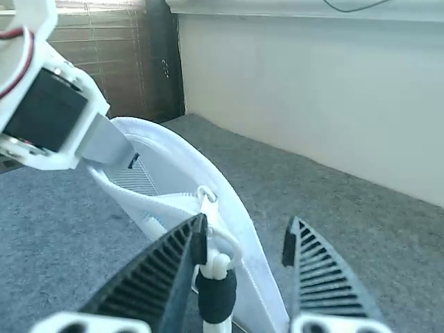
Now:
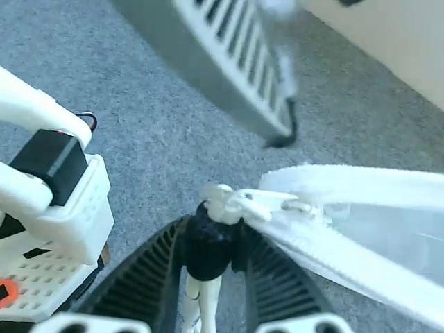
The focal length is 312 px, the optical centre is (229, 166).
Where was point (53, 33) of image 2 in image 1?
out of view
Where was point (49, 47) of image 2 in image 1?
out of view
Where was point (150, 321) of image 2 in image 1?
on the gripper
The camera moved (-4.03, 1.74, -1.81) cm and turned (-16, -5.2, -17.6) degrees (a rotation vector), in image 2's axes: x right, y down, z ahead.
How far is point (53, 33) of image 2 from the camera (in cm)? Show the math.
Match in image 1: out of view, so can't triangulate
Depth ≈ 44.9 cm
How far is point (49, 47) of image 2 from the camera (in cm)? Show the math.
Match in image 1: out of view, so can't triangulate
Depth ≈ 42.6 cm
